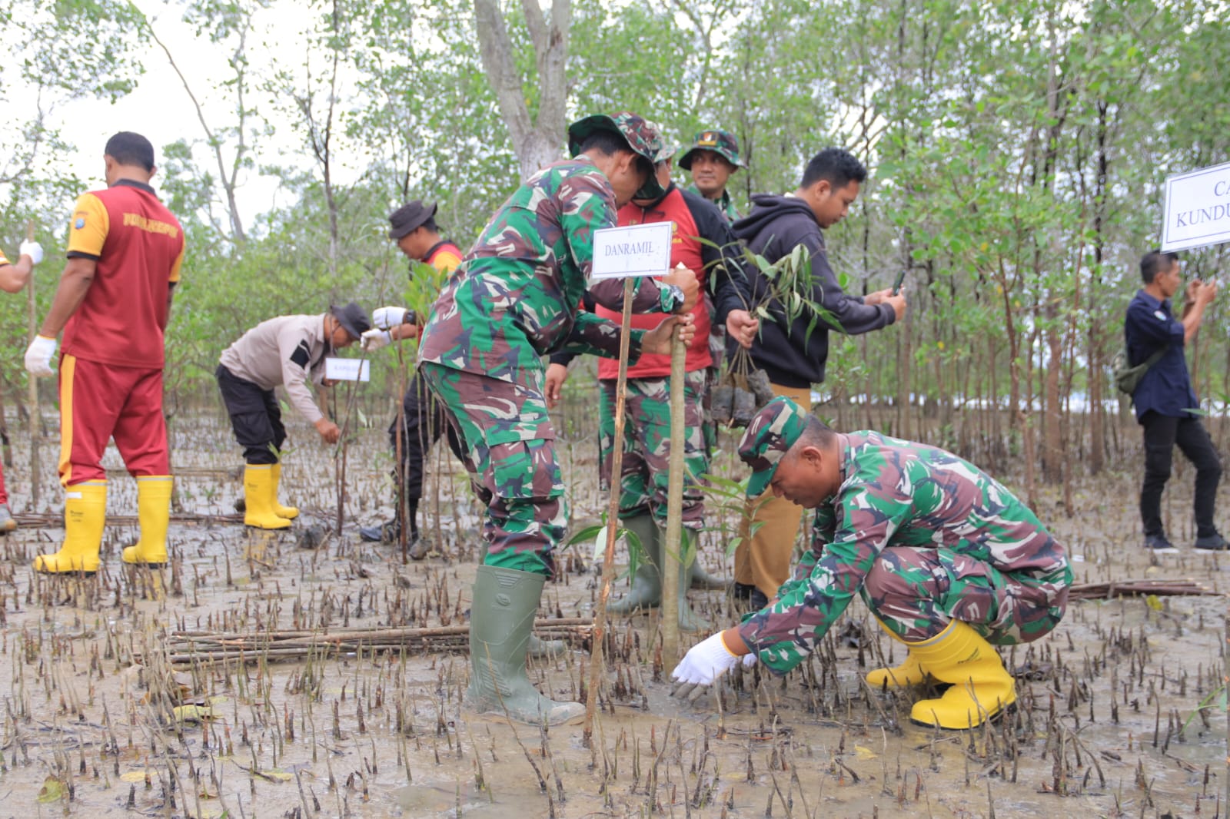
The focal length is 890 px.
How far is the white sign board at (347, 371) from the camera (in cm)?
509.0
